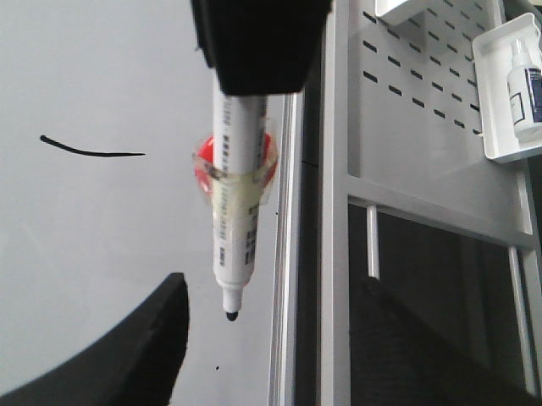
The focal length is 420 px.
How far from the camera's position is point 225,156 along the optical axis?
118mm

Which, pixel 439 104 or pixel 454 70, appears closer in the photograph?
pixel 439 104

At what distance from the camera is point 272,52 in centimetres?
9.6

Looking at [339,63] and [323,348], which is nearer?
[323,348]

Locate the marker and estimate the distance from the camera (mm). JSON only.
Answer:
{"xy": [235, 211], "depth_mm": 127}

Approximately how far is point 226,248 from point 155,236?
0.479ft

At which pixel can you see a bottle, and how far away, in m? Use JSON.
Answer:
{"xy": [517, 85], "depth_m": 0.547}

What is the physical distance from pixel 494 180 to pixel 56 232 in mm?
537

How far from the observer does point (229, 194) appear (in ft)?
0.407

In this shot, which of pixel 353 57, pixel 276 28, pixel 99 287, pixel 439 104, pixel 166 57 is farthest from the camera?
pixel 439 104

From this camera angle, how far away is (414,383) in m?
0.073

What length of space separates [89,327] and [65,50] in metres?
0.169

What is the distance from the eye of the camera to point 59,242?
23.6 cm

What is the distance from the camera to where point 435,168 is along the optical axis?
1.606 ft

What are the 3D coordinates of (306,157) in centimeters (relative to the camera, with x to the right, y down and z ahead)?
(3.2, -2.6, 37.2)

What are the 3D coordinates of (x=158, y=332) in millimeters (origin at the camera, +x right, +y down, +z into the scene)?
(-23, 30, 85)

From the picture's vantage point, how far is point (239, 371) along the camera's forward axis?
0.917ft

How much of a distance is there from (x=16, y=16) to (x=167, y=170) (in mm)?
126

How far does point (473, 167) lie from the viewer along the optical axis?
544 millimetres
